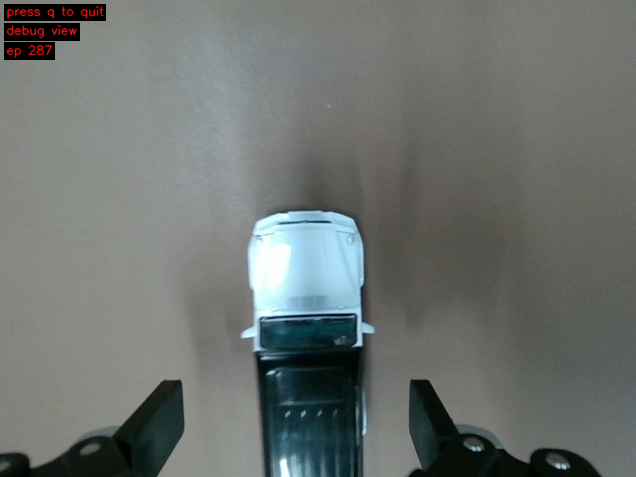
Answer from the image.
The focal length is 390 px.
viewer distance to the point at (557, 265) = 19.4 centimetres.
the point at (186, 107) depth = 17.7 centimetres.
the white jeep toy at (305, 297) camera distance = 16.3 centimetres.
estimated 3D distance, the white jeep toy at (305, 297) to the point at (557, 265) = 13.1 centimetres.
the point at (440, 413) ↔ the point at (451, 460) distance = 2.5 centimetres.
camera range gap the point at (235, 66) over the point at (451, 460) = 7.7 centimetres.
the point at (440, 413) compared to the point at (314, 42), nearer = The point at (440, 413).
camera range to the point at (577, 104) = 18.0 centimetres.
